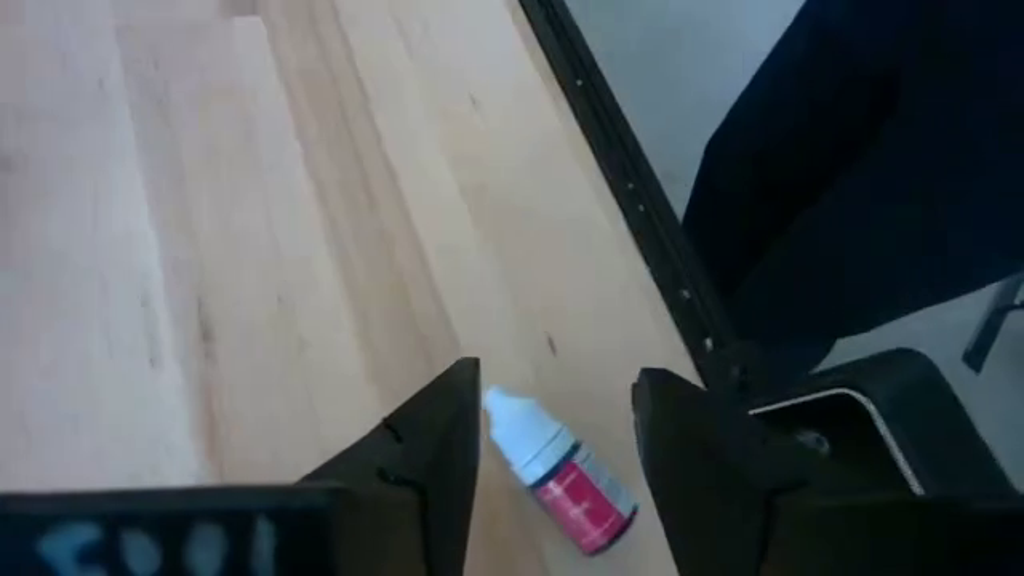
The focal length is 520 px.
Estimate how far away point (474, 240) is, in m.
0.163
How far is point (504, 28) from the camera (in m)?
0.199
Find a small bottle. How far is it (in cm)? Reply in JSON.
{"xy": [584, 498], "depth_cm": 12.9}
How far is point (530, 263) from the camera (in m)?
0.165
